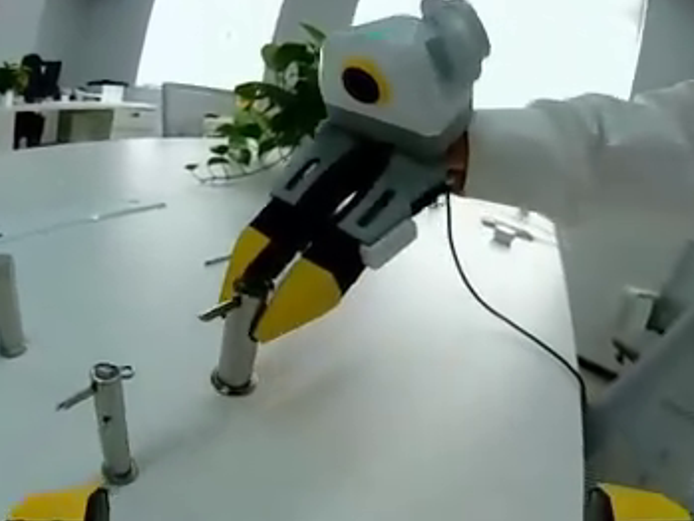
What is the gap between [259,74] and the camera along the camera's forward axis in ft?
9.79

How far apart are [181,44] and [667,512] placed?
4165mm

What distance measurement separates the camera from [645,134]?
0.755 feet

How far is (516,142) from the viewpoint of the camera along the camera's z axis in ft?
0.79

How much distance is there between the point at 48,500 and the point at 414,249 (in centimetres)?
61.2

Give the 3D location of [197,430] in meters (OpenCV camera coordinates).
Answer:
(-0.082, 0.092, 0.207)

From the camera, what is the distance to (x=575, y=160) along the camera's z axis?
0.794ft

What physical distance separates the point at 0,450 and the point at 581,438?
39.8 centimetres

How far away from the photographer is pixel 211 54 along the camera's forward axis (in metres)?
3.17

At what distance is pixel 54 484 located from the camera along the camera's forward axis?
0.14 meters

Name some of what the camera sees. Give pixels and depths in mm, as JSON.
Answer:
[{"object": "leafy potted plant", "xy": [277, 114], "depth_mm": 834}]

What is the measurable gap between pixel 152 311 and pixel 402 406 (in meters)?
0.20

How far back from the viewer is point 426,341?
375 mm

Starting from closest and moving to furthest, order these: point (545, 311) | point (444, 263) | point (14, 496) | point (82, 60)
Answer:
point (14, 496) < point (545, 311) < point (444, 263) < point (82, 60)

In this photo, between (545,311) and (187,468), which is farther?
(545,311)

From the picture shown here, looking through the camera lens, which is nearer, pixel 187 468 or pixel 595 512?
pixel 595 512

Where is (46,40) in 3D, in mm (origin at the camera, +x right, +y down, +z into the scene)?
(-3615, -2847, 3658)

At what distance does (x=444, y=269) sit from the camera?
58.8 cm
